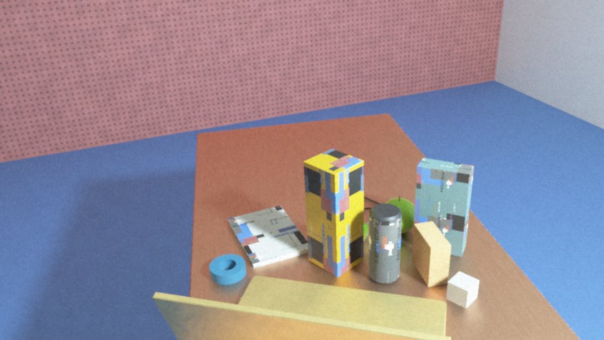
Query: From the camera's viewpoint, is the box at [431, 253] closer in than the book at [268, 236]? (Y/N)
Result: Y.
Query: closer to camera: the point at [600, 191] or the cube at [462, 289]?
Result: cube at [462, 289]
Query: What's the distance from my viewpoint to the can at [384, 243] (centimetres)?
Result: 88.3
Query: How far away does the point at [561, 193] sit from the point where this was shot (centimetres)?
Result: 260.7
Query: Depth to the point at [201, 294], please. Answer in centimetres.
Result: 92.5
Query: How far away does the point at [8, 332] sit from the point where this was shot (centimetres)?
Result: 193.7
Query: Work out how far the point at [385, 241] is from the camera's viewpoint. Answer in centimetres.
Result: 88.2
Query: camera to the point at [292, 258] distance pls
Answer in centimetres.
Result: 100.6
